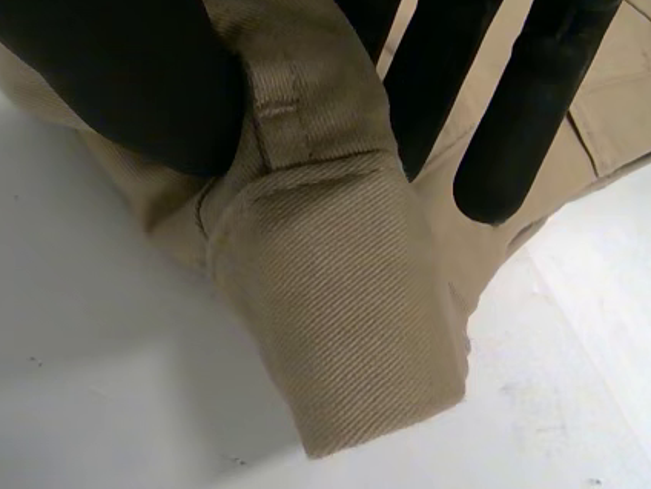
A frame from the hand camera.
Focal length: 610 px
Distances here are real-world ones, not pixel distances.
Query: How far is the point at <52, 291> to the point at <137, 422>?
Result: 1.3 inches
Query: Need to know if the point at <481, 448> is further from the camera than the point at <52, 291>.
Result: yes
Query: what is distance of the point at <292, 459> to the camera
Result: 5.7 inches
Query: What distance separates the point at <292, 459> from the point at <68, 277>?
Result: 2.6 inches
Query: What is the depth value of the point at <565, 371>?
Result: 8.5 inches
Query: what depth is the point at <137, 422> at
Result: 5.0 inches
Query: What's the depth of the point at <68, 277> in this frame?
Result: 5.1 inches
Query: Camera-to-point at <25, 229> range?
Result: 5.0 inches
